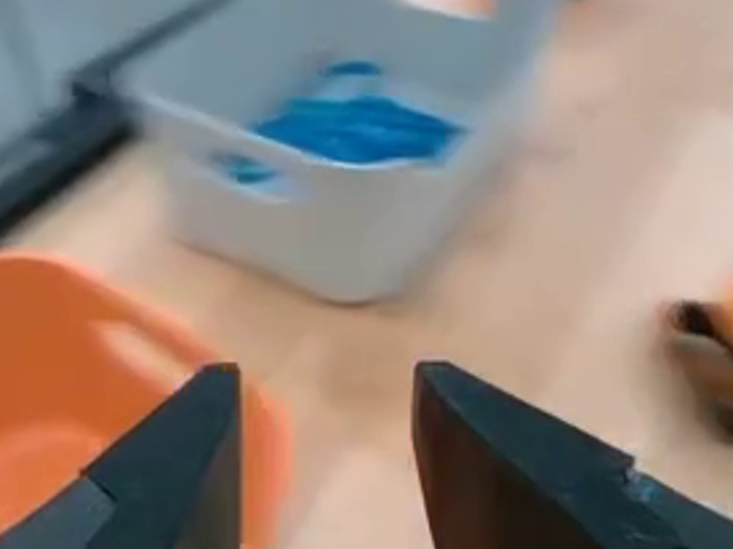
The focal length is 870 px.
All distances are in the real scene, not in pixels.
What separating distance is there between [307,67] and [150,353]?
27.1 centimetres

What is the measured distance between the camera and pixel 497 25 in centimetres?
46.6

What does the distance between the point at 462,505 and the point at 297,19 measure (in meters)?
0.42

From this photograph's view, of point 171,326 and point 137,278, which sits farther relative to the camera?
point 137,278

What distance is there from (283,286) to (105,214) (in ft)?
0.35

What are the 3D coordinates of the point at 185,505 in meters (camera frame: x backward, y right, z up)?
(-0.068, -0.015, -0.018)

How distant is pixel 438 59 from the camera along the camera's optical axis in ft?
1.62

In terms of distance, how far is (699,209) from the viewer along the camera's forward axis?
17.32 inches

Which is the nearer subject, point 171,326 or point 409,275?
point 171,326

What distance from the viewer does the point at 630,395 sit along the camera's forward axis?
35.3cm

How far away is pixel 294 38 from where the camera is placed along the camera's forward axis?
481 millimetres

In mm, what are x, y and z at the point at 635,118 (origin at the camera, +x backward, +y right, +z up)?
(-499, 145, 86)

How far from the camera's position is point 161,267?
15.65 inches

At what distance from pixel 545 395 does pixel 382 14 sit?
251 millimetres

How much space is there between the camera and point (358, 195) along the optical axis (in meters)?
0.33

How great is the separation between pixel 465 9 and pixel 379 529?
11.89 inches

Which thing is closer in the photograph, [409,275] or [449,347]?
[449,347]

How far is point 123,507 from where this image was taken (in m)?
0.07

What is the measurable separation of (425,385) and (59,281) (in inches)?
8.24

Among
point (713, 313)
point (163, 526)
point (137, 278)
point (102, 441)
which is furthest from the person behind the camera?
point (137, 278)

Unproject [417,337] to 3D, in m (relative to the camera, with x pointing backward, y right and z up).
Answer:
(-0.372, 0.020, -0.026)

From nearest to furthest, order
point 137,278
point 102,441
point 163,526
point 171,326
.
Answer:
point 163,526
point 171,326
point 102,441
point 137,278

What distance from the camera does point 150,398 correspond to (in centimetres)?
28.8
